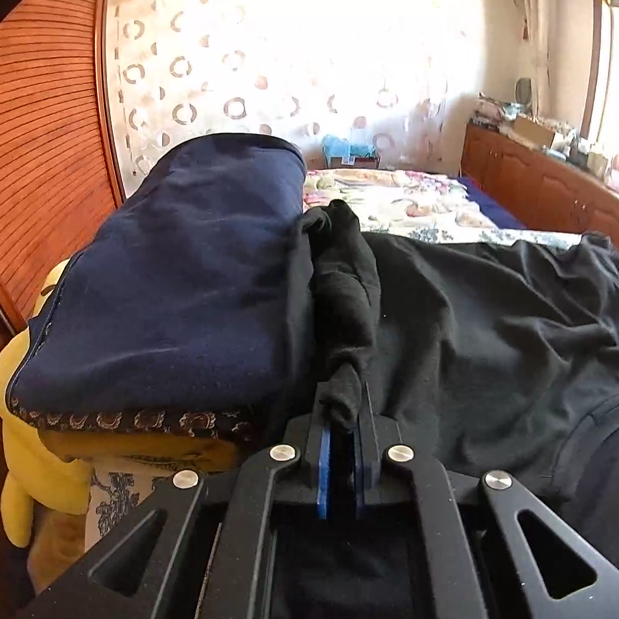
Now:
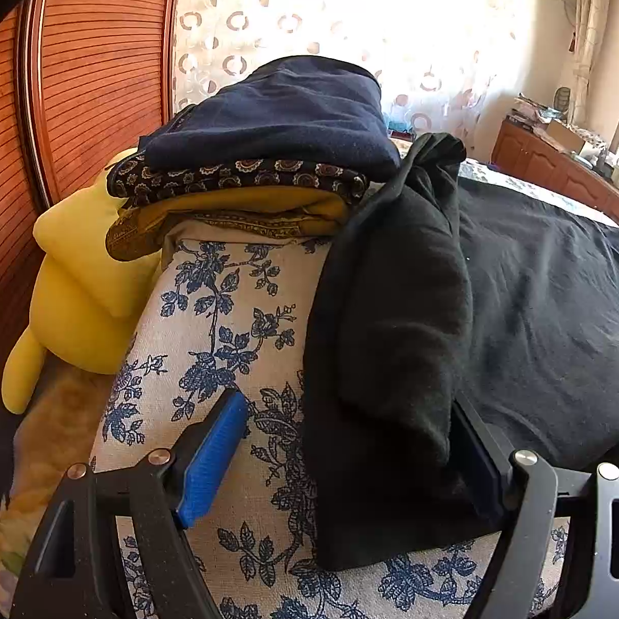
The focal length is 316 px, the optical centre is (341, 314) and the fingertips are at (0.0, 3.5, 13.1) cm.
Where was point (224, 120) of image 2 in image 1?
[87, 319]
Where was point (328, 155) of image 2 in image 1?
[186, 401]
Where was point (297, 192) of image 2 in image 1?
[175, 441]
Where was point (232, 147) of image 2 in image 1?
[86, 397]
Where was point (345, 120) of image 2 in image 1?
[221, 290]
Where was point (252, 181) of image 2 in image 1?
[124, 431]
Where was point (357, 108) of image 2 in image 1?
[250, 234]
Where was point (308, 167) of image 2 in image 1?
[172, 420]
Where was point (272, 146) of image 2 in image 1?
[122, 394]
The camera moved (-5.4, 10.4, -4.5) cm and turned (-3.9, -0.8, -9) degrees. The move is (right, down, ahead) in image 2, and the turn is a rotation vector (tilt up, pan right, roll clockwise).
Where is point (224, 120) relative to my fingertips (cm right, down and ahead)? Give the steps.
In image 1: (87, 319)
Lens distortion: too large to triangulate
Depth by eye ≈ 17.8 cm
Right of the camera ≈ -8.2 cm
Down from the camera ≈ -13.4 cm
From the fingertips = (right, down, depth) − fingertips = (-8.2, -13.4, 17.8) − (0.0, 3.5, 13.1) = (-8.2, -16.9, 4.7) cm
Between the fingers? no
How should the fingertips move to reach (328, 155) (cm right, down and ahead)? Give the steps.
In image 1: (186, 401)
Lens distortion: too large to triangulate
Depth by eye ≈ 15.7 cm
Right of the camera ≈ -0.7 cm
Down from the camera ≈ -8.6 cm
From the fingertips = (right, down, depth) − fingertips = (-0.7, -8.6, 15.7) − (0.0, 3.5, 13.1) = (-0.7, -12.1, 2.6) cm
Between the fingers? no
